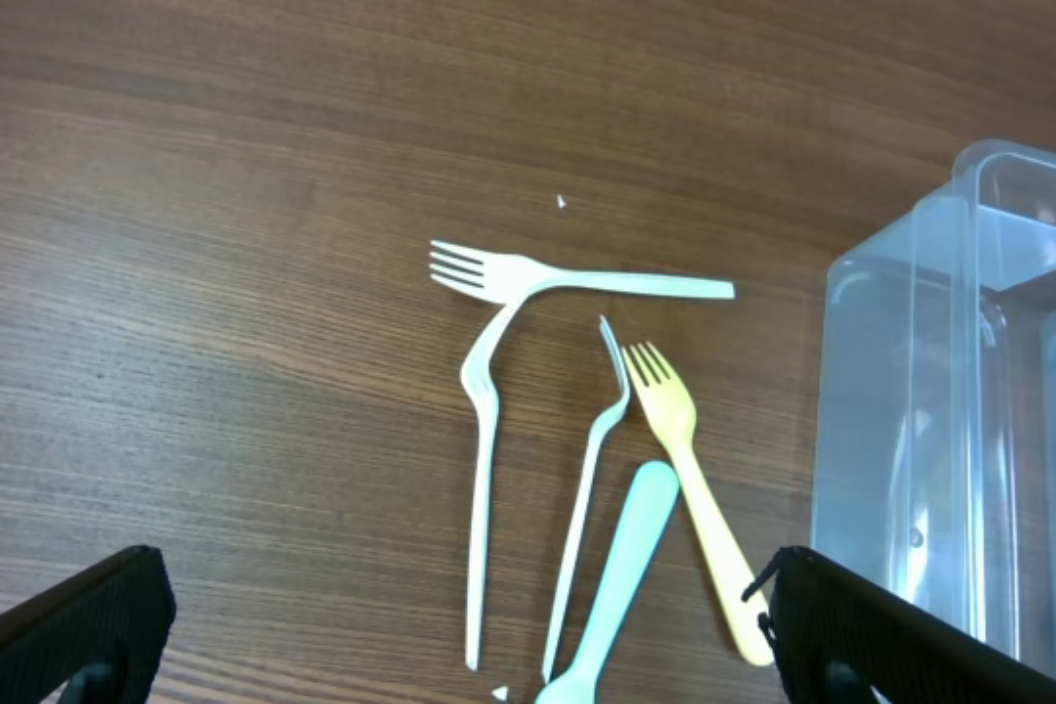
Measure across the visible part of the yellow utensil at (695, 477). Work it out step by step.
Physical span ~ 15.9 cm
Edge pixels: (644, 346), (769, 663)
Span in the image = sqrt((769 - 644)**2 + (663 - 346)**2) = 341 px
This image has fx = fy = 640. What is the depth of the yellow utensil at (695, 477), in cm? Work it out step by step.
Depth = focal length * physical span / span in the image = 640 * 15.9 / 341 = 29.8 cm
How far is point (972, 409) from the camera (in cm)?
23.4
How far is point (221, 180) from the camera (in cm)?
32.0
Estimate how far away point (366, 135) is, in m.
0.338
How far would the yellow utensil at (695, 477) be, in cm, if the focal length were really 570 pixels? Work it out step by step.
Depth = focal length * physical span / span in the image = 570 * 15.9 / 341 = 26.6 cm
